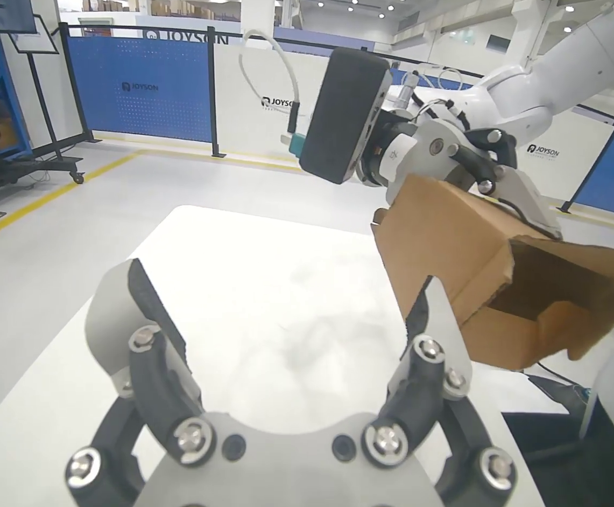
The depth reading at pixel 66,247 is 1.30 m.
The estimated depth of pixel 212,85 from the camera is 2.57 m.
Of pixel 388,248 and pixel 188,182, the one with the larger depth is pixel 188,182.
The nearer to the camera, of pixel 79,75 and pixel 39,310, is pixel 39,310.
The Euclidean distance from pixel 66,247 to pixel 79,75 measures 2.43 m.
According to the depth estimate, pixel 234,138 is 2.89 m from the camera.
